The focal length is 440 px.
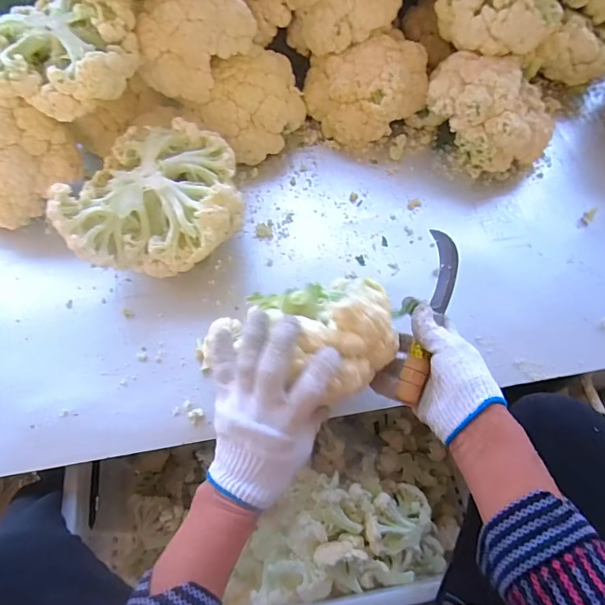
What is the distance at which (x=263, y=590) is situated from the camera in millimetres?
513

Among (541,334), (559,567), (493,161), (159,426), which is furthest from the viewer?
(493,161)

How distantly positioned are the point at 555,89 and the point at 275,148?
50.1 centimetres

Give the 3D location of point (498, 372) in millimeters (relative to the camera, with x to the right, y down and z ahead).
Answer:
(250, 90, 558)

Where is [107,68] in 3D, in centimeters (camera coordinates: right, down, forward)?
(-22.8, -27.4, 51.2)

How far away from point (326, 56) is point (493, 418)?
1.909 ft

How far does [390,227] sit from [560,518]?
0.423 metres

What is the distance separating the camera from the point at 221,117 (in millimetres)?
623

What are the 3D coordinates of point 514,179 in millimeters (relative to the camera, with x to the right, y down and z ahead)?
(327, -189, 675)

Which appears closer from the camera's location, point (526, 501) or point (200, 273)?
point (526, 501)

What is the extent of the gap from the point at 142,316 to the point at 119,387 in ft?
0.313

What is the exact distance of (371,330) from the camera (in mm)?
390

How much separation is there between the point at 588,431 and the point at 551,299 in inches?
8.70

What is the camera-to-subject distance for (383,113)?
2.139 feet

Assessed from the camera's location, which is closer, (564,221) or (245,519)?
(245,519)

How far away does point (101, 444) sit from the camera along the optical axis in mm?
513

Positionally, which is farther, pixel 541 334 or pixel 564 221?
pixel 564 221

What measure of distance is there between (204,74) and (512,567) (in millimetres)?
645

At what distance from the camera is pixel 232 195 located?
52.5cm

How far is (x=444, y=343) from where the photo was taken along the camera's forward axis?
39.9cm

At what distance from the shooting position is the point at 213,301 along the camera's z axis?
0.592 metres

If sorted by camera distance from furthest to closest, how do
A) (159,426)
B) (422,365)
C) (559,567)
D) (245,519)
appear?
(159,426) → (422,365) → (245,519) → (559,567)

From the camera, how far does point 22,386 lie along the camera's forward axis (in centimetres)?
53.8
